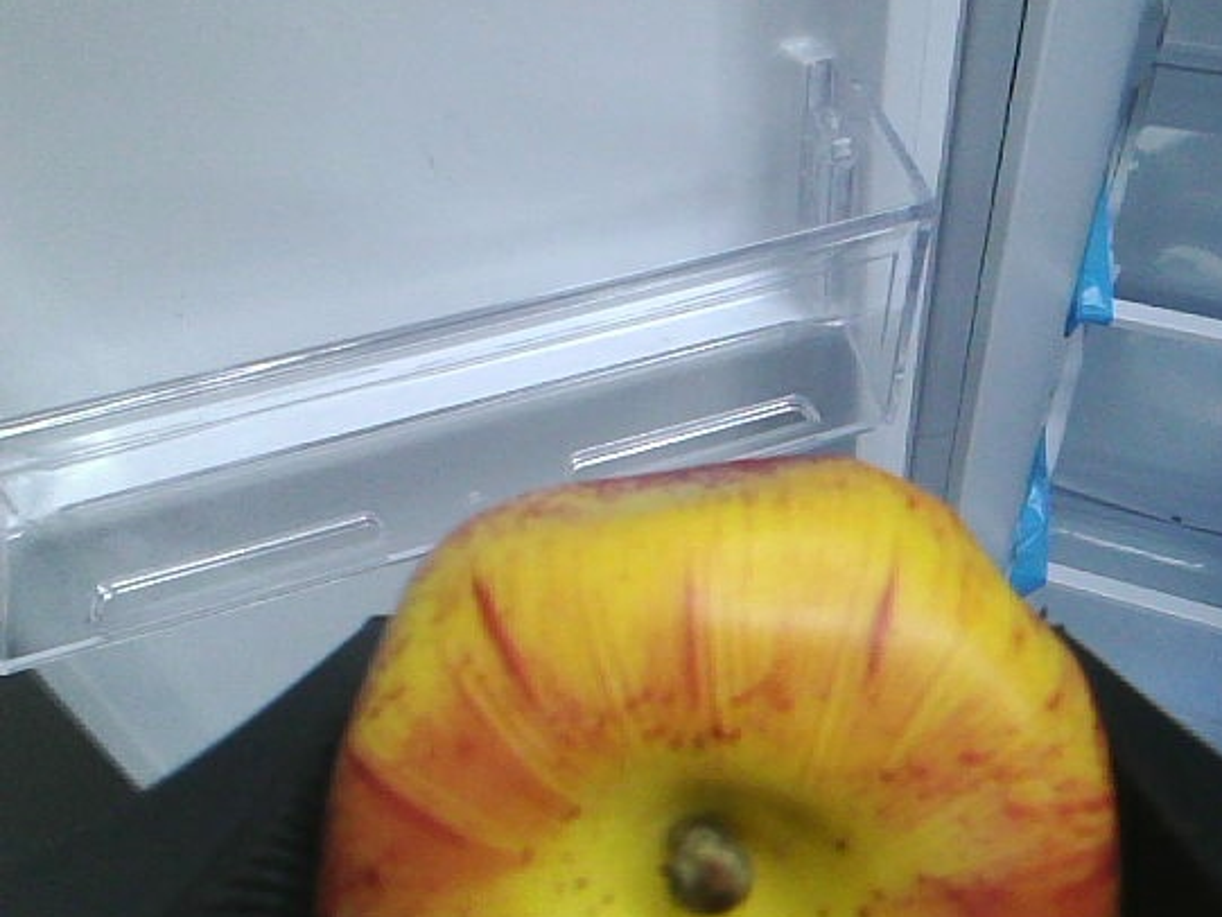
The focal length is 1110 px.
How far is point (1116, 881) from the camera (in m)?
0.085
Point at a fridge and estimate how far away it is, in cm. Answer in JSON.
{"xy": [409, 222], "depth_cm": 33.9}
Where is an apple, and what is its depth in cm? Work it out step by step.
Location: (714, 730)
Endpoints: (348, 729), (1101, 729)
Apparent size = 1101 - 348 = 753 px
Real size ≈ 5.9 cm
Depth = focal length · real size / apparent size = 1110 · 5.9 / 753 = 8.7 cm
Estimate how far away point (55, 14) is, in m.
0.269
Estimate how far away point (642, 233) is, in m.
0.369
